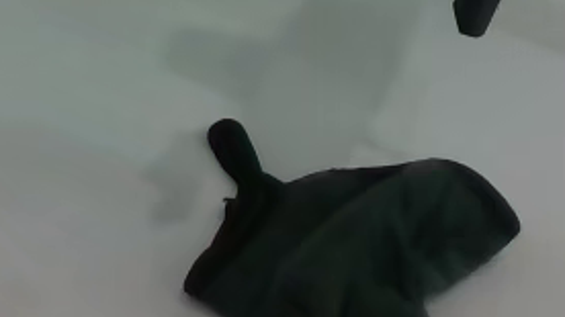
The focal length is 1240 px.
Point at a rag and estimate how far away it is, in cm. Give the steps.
Location: (355, 250)
Edge pixels: (222, 223), (475, 269)
Size in pixels = sqrt((475 - 222)**2 + (269 - 223)**2) = 257 px
Physical size ~ 10.0 cm
Distance = focal length * physical size / size in pixels = 1240 * 10.0 / 257 = 48.2 cm
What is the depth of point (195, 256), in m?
0.490
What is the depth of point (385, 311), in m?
0.446
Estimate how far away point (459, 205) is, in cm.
49.2
